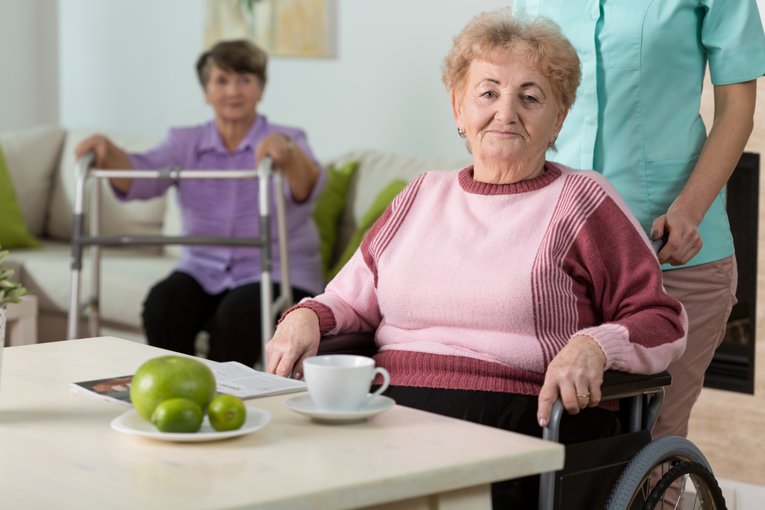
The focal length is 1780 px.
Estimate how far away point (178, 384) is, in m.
2.31
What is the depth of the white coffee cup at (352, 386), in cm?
238.1
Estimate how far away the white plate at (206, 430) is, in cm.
231.5
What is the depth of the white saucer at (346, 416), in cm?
238.9
